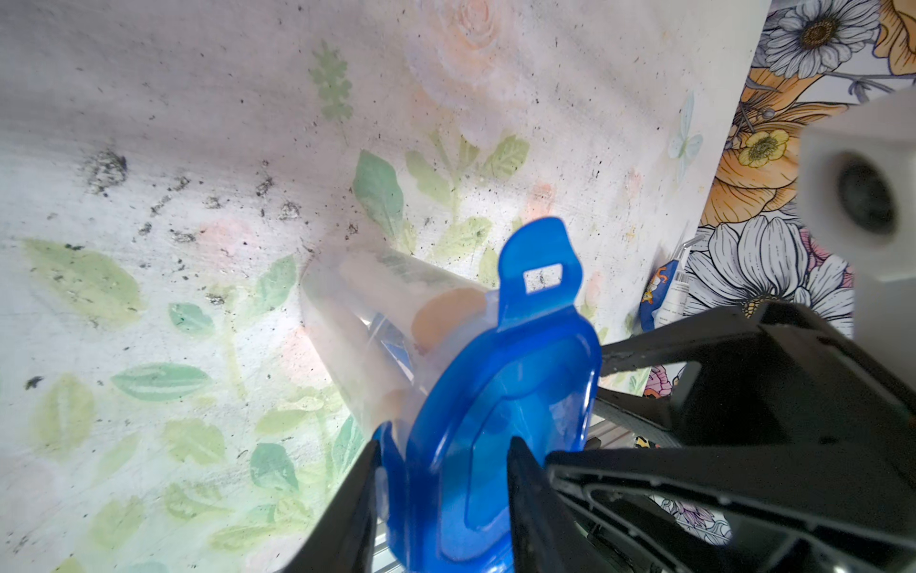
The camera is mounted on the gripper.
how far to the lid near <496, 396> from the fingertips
Approximately 24 mm.

